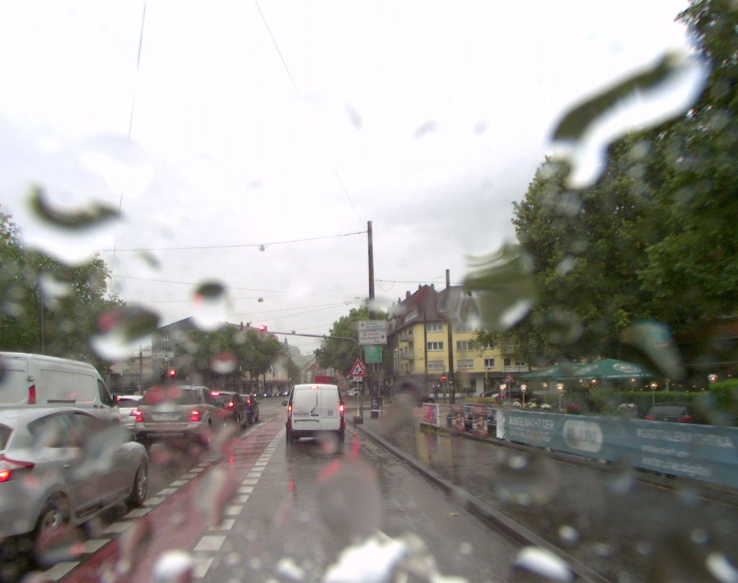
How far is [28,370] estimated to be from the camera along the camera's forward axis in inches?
424

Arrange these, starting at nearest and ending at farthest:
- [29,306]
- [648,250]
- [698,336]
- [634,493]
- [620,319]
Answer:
[634,493] → [648,250] → [620,319] → [698,336] → [29,306]

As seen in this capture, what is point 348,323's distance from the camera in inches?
1287

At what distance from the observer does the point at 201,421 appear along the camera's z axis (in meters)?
13.1

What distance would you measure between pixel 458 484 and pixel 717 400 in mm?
22535

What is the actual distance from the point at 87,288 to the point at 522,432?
58723 mm

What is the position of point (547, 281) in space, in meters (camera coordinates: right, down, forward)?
(10.58, -0.42, 32.72)

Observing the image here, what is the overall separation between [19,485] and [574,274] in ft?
105

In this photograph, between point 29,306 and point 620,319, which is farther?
point 29,306

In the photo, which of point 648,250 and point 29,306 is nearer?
point 648,250

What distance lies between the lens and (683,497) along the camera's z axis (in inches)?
253

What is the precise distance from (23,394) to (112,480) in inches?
260

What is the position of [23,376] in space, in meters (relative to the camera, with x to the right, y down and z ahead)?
(-7.39, 1.77, 10.68)

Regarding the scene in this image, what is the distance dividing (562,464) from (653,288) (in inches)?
180

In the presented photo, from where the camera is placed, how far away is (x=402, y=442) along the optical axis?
31203 millimetres

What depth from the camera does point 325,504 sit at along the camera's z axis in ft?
45.2

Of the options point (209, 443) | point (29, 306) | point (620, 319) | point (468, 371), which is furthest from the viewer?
point (468, 371)

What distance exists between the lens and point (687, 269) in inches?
442

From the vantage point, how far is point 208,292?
35198 mm

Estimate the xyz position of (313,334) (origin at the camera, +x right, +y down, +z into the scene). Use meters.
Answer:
(-3.50, 2.74, 32.51)

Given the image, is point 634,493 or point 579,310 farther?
point 579,310

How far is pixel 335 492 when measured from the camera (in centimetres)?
1401

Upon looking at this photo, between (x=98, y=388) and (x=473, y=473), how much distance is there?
10.9 m
